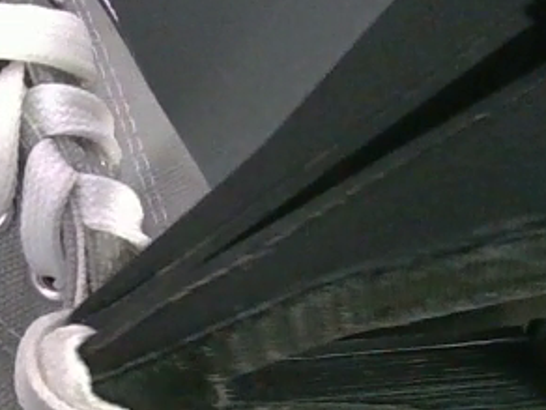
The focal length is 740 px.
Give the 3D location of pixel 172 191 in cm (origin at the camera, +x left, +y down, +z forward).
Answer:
(1.9, -0.2, 13.7)

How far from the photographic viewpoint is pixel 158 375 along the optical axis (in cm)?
8.0

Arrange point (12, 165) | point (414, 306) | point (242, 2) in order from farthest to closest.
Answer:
point (242, 2) > point (12, 165) > point (414, 306)

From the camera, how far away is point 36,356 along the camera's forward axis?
87 millimetres

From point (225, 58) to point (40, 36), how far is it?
0.105 metres

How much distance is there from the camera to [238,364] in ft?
0.264

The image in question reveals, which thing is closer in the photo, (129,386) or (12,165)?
(129,386)

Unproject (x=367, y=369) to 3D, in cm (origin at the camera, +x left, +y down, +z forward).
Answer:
(-1.2, 2.1, 9.6)

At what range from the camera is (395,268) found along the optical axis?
69 mm

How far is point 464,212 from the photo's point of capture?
0.068m

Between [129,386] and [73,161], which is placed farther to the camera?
[73,161]

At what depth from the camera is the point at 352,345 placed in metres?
0.097

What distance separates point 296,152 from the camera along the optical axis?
0.083 metres

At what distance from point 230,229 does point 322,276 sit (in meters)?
0.015

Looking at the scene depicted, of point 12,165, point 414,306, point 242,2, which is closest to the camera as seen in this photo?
point 414,306

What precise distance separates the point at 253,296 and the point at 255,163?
0.017 m

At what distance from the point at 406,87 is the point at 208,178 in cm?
12.4

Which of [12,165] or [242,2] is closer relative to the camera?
[12,165]

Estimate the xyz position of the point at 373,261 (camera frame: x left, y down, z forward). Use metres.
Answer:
(-0.009, 0.005, 0.070)

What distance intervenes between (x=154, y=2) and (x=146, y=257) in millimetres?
128

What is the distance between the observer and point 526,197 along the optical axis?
6.6cm

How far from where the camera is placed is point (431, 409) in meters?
0.094

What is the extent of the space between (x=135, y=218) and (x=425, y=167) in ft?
0.173
